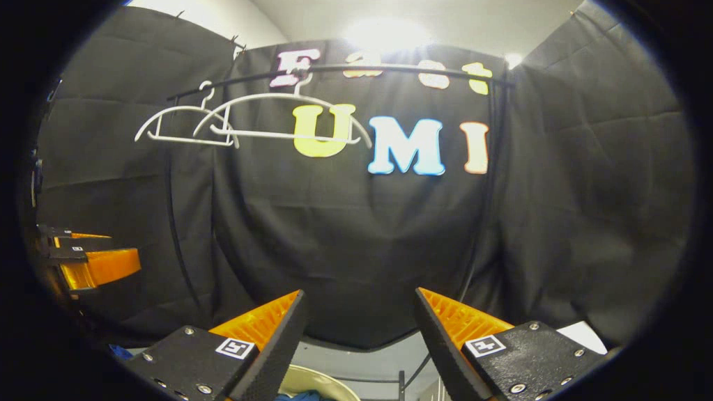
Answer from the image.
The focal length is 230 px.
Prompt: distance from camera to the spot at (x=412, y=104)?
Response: 99.1 cm

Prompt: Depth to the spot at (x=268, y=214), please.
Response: 101.8 cm

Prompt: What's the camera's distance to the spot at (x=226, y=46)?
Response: 95.4 cm

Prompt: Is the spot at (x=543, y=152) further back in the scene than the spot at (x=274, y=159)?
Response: no

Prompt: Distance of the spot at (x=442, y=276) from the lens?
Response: 97.6 cm

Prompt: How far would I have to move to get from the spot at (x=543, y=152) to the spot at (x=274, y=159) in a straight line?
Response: 124.3 cm

